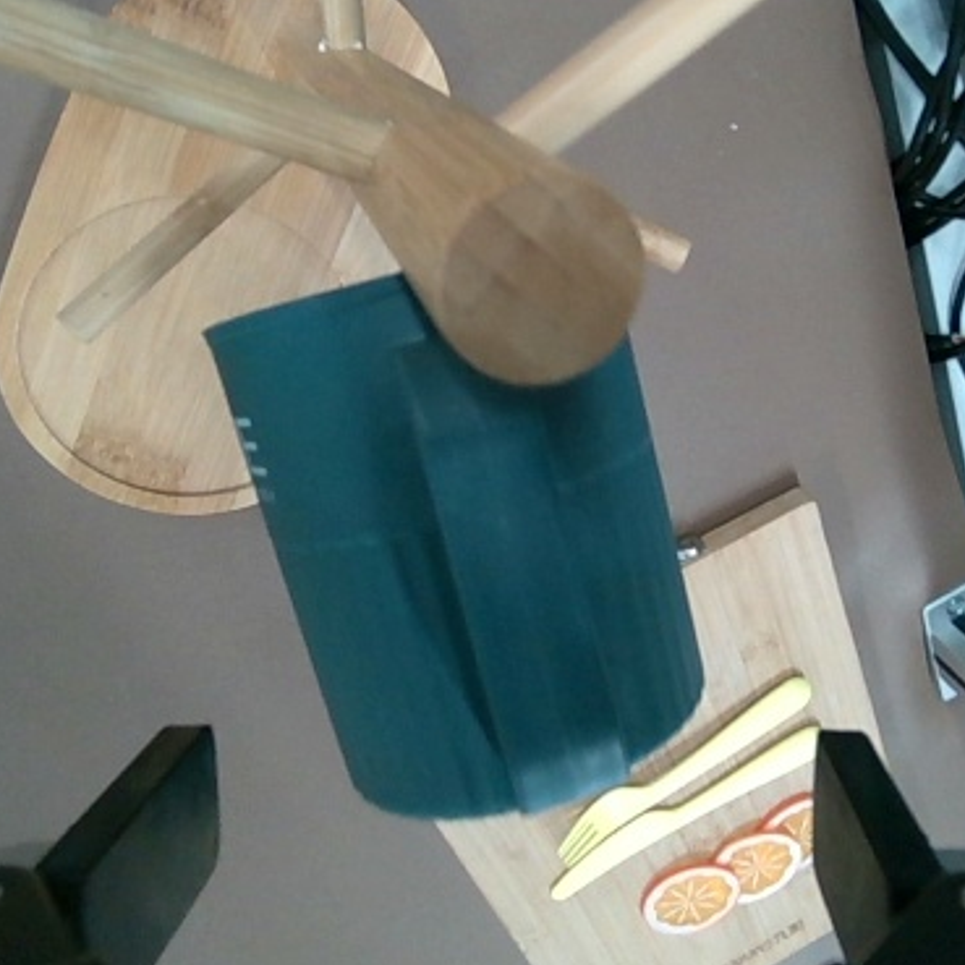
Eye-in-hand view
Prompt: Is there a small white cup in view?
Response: no

